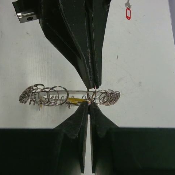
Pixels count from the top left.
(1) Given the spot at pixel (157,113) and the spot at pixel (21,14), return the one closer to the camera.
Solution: spot at pixel (21,14)
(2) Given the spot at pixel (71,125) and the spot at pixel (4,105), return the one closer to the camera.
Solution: spot at pixel (71,125)
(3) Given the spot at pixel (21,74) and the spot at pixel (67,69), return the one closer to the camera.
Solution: spot at pixel (21,74)
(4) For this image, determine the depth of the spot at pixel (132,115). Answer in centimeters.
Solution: 47.4
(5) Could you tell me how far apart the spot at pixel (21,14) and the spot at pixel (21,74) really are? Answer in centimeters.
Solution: 22.9
